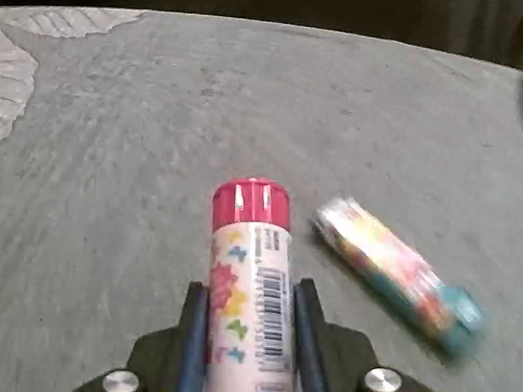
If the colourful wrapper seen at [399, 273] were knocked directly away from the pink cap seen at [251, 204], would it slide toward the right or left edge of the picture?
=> right
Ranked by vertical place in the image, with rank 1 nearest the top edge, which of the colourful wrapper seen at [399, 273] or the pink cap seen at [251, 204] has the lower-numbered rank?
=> the pink cap
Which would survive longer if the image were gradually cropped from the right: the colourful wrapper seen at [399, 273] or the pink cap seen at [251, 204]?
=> the pink cap
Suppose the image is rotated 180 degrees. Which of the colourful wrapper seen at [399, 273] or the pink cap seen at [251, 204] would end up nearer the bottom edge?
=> the pink cap
